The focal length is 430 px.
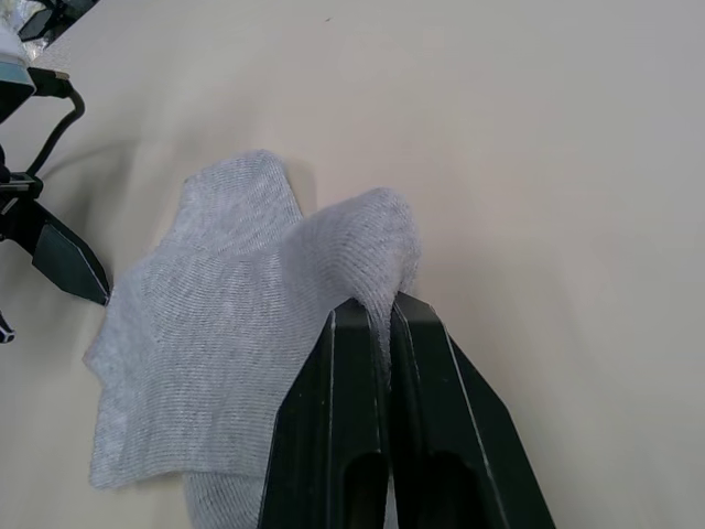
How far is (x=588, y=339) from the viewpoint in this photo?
0.113m

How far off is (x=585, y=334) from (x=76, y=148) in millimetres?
361

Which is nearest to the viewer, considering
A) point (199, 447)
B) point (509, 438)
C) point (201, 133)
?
point (509, 438)

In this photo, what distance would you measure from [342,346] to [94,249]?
235 mm

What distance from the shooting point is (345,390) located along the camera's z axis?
0.064 metres

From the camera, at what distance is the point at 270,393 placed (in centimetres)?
12.3

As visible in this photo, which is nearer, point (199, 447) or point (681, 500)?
point (681, 500)

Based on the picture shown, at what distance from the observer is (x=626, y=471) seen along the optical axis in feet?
0.320

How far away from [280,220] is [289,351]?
59 millimetres

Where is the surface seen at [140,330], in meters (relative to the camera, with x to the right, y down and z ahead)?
(-0.084, 0.029, 0.170)

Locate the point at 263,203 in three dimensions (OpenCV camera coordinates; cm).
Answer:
(-3.7, -2.2, 17.8)

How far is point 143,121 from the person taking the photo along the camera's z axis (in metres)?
0.302

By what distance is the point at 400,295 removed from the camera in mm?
87

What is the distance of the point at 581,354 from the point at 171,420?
125mm

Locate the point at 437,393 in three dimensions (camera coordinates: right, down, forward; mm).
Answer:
(12, 20, 64)

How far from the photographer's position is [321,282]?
0.358 feet

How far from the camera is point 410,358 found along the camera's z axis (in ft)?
0.230

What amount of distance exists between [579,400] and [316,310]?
0.230 feet

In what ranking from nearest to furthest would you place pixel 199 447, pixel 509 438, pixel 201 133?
pixel 509 438 → pixel 199 447 → pixel 201 133

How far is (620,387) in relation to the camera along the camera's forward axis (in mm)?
106

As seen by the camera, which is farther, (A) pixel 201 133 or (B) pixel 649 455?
(A) pixel 201 133

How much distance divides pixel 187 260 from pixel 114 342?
4.7cm

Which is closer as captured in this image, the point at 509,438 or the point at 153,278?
the point at 509,438
